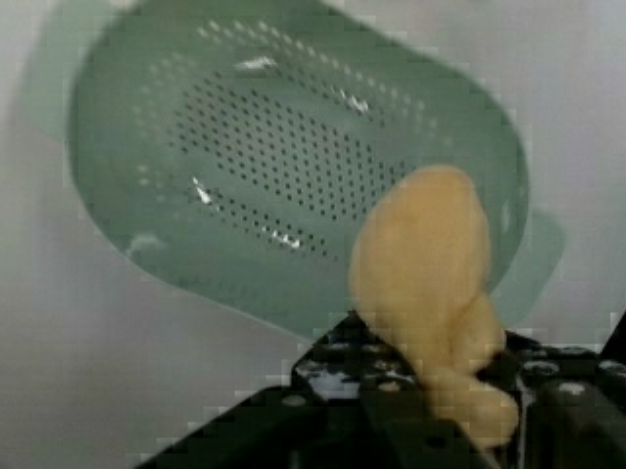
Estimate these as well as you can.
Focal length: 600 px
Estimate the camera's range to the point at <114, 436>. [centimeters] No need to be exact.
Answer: roughly 41 centimeters
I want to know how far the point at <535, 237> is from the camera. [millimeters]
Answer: roughly 414 millimeters
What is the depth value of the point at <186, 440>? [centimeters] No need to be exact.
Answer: roughly 9 centimeters
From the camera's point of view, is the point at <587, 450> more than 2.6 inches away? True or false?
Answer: true
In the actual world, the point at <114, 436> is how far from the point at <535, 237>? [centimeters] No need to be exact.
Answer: roughly 31 centimeters
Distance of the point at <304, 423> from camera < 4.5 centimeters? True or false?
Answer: false
